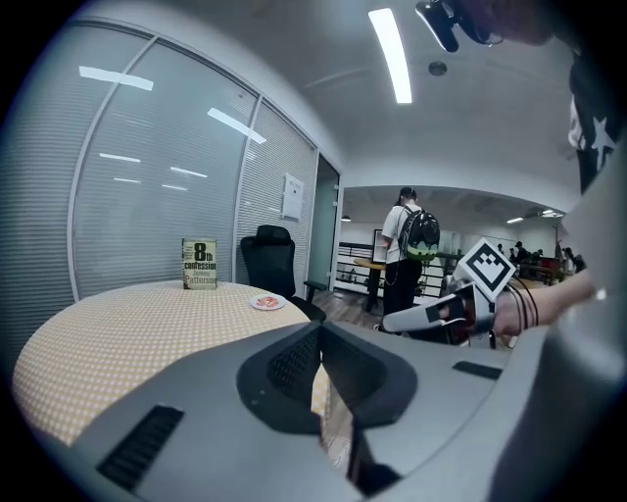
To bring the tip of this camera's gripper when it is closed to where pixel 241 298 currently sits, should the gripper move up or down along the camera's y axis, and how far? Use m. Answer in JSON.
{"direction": "down", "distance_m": 0.164}

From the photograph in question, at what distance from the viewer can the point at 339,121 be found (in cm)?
220.9

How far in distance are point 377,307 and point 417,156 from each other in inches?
104.98

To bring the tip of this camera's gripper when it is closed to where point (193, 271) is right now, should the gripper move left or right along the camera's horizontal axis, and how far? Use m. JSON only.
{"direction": "left", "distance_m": 0.601}

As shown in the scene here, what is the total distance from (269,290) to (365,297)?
2.025 m

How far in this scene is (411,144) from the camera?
201.5cm

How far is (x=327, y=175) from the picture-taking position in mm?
2659

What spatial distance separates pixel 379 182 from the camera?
2.431 metres

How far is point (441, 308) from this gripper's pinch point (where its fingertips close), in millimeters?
157

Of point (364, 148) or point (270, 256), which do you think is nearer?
point (270, 256)

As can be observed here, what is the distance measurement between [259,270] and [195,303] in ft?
2.288

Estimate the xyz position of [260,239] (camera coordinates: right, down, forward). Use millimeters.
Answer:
(-452, -88, 1171)

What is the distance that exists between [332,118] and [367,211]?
7.833 ft

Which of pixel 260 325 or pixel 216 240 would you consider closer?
pixel 260 325

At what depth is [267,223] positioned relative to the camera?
1.387 metres

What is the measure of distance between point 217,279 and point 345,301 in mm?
1999

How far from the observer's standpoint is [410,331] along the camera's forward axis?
159 millimetres

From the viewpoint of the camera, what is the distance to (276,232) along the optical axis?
1270mm

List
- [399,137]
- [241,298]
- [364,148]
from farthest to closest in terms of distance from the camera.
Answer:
[364,148], [399,137], [241,298]

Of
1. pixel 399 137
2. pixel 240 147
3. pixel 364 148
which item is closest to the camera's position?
pixel 240 147

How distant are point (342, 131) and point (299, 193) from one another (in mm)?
1983

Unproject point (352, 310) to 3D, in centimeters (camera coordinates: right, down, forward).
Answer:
(55.5, 90.0, 209.7)

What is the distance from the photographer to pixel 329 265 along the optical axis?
282.8cm

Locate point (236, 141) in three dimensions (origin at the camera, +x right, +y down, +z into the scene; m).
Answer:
(-0.631, -0.876, 0.951)

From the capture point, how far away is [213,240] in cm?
63.7

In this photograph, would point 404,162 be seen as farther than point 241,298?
Yes

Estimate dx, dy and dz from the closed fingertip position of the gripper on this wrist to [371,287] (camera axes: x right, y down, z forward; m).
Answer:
(0.860, 0.520, 2.042)
